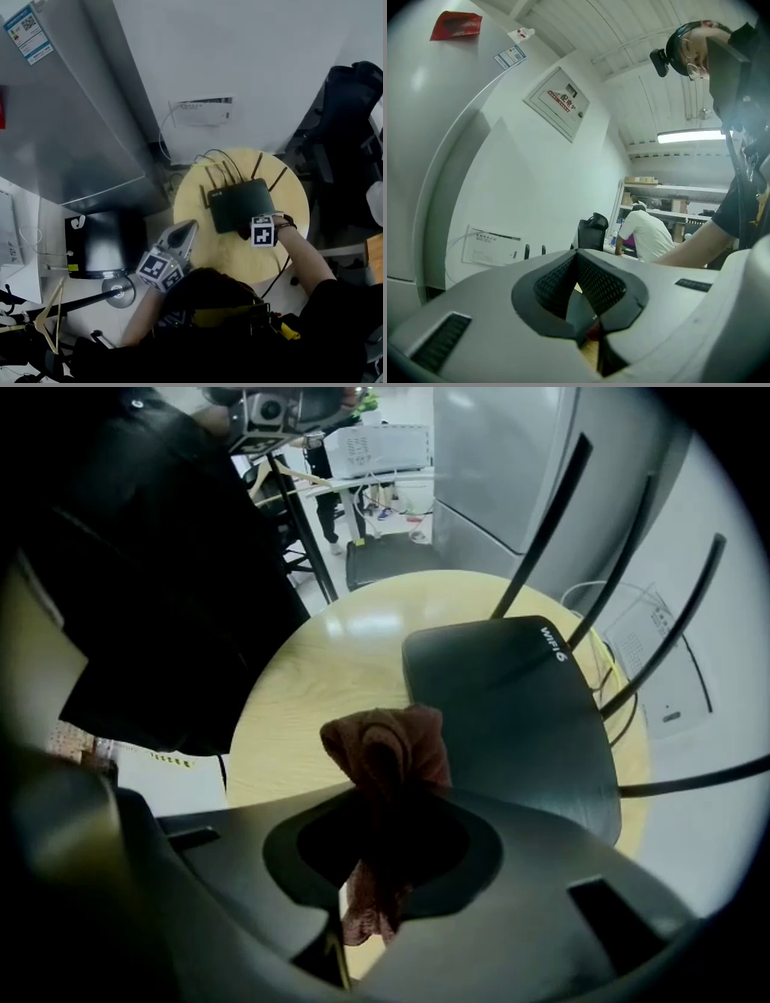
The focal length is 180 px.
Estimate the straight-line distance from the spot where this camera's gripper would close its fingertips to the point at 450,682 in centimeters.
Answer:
8.8

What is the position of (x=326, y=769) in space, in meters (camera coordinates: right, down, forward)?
(-0.059, 0.077, 0.164)

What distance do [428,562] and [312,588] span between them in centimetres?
120.8

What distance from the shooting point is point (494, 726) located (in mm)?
121

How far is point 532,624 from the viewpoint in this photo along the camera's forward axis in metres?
0.150

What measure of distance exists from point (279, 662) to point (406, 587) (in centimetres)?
20.8

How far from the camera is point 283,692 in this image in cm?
19.9

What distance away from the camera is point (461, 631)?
0.500ft

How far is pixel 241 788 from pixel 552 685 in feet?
1.106

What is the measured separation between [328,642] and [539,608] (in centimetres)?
31.5

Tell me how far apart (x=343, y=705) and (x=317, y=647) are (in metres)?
0.089

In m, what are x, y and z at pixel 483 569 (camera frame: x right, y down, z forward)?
(0.292, -0.372, 0.451)

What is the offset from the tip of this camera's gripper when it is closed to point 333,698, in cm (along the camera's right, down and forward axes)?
(-5.1, -4.6, 8.5)

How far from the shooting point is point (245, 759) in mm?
173

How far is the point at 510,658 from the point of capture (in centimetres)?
13.9

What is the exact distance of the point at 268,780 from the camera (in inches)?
6.43

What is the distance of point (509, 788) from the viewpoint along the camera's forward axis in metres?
0.106

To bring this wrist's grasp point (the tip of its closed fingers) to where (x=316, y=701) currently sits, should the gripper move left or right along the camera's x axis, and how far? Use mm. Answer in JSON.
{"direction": "left", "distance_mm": 71}

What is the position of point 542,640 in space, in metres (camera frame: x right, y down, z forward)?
(0.153, -0.050, 0.143)

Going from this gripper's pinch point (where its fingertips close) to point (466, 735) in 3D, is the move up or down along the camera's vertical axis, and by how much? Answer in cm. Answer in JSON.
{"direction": "up", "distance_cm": 2.2}

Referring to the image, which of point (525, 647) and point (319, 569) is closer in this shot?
point (525, 647)

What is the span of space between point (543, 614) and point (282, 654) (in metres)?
0.382

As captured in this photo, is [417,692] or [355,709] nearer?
[417,692]

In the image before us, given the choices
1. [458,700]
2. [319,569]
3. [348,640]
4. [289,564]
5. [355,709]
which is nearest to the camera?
[458,700]

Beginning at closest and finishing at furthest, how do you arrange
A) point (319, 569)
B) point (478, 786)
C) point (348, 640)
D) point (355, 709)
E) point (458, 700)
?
point (478, 786), point (458, 700), point (355, 709), point (348, 640), point (319, 569)

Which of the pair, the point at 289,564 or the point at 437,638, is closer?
the point at 437,638

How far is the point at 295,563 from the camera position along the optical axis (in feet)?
4.555
